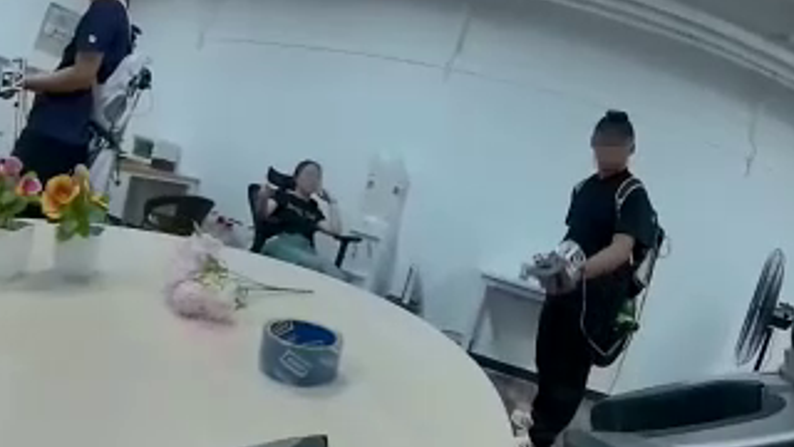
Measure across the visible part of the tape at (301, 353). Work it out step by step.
Physical size ~ 8.4 cm
Edges: (262, 348), (338, 358)
Size in pixels = sqrt((338 - 262)**2 + (358 - 348)**2) = 77 px
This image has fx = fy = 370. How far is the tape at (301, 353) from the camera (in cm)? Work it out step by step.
Distance from the camera = focal length * physical size / size in pixels = 370 * 8.4 / 77 = 40.4 cm
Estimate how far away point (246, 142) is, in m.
3.145
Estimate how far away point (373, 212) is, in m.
2.812
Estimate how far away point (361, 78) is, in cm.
298.5
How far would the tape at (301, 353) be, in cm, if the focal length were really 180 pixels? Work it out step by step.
Distance from the camera = focal length * physical size / size in pixels = 180 * 8.4 / 77 = 19.6 cm
